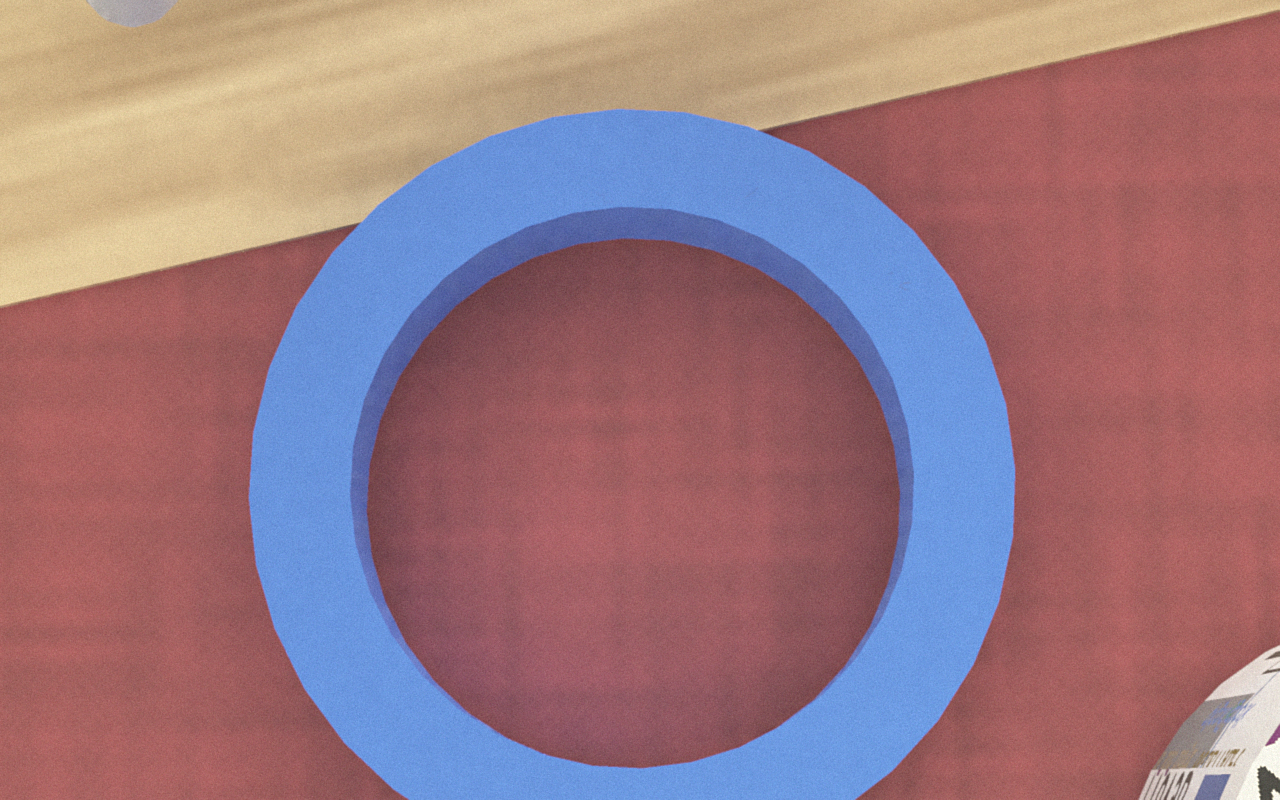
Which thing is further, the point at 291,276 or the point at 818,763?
the point at 291,276

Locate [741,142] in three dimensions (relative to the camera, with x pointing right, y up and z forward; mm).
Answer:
(14, 35, 419)

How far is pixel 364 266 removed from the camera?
0.417m

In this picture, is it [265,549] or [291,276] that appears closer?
[265,549]

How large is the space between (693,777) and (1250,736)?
0.077 metres

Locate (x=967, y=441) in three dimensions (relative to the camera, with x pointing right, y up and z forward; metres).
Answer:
(0.044, -0.006, 0.413)

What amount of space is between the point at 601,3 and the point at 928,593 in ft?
0.331

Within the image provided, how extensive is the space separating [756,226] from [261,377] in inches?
3.03

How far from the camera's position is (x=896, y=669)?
0.410 metres

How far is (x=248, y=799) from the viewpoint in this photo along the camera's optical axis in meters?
0.433

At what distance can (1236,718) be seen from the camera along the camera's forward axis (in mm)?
388

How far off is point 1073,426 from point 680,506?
2.26 inches

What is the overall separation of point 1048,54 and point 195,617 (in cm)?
14.7

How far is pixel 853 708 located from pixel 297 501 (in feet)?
0.261

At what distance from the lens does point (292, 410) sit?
414 millimetres

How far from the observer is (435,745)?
1.341ft

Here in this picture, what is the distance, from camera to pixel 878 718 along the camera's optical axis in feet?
1.341

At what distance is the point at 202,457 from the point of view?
0.440m

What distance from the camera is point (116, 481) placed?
439 mm

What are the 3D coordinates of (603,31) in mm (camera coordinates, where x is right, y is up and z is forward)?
(-5, 54, 445)
